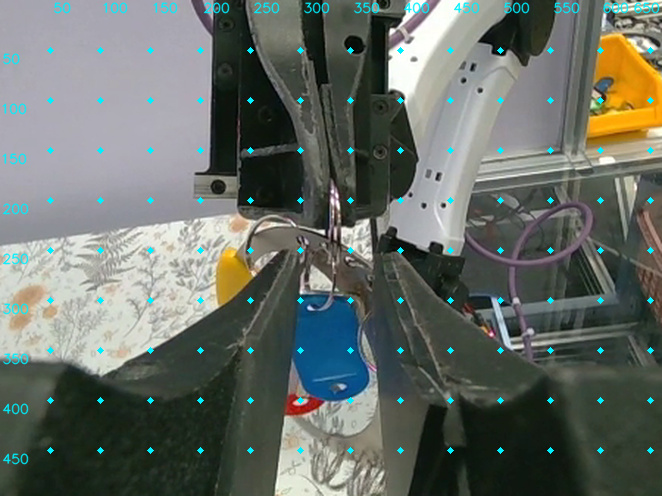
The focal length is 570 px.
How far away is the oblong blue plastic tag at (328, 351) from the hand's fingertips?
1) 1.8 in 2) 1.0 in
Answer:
2
